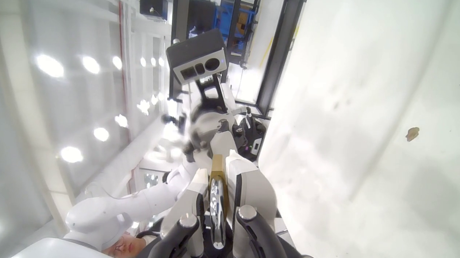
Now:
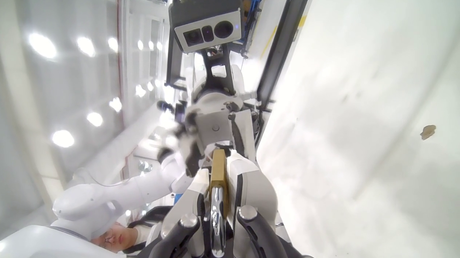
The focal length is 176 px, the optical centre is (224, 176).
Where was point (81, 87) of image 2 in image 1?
[87, 104]
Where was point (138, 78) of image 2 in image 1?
[142, 93]
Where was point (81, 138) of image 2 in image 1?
[88, 153]
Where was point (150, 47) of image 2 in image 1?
[153, 64]
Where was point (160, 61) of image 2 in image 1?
[162, 76]
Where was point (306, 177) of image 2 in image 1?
[305, 181]
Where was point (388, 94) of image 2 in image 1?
[374, 100]
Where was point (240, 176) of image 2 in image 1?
moved
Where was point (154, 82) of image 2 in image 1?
[158, 96]
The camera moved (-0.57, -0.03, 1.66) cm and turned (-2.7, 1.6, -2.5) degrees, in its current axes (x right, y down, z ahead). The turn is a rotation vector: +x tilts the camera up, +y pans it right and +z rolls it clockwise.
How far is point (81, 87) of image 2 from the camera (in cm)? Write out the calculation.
In image 1: (87, 104)
Lens distortion: too large to triangulate
Depth: about 327.4 cm
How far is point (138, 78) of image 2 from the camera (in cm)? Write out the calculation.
In image 1: (142, 93)
Lens distortion: small
With the camera's turn undone = (142, 93) rotated by (2.7, -1.6, 2.5) degrees = (138, 78)
Shift in x = 138 - 138 = 0 px, too small to triangulate
Depth: about 464.3 cm
